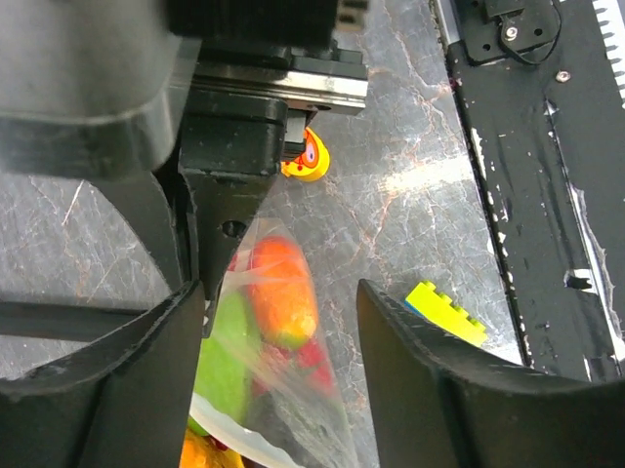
Depth estimate for the surface at (455, 300), please. I need it in m. Number only.
0.361
Give me the direct distance from the surface at (177, 442) to the surface at (386, 440). I need it in m. Number only.
0.053
I'd like to know which is nearer the camera: the surface at (386, 440) or the surface at (368, 173).
surface at (386, 440)
Find the distance between the surface at (306, 240) and the camera. I need it in m. Number only.
0.387
Depth to the surface at (177, 442), please. I need it in m. Number only.
0.105
